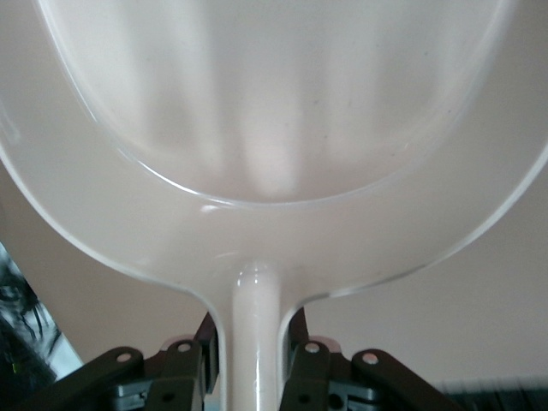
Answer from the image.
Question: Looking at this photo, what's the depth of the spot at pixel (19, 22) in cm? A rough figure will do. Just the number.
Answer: 14

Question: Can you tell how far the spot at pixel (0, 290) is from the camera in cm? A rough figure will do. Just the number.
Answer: 52

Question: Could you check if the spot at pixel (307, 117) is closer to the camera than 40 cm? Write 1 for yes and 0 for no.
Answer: 1

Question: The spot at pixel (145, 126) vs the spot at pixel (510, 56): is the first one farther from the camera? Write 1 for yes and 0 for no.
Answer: 1

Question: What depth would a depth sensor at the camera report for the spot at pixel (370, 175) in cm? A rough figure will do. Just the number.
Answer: 17

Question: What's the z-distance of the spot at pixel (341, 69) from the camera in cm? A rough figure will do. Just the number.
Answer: 15

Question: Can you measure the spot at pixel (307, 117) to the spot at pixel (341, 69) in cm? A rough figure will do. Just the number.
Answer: 3

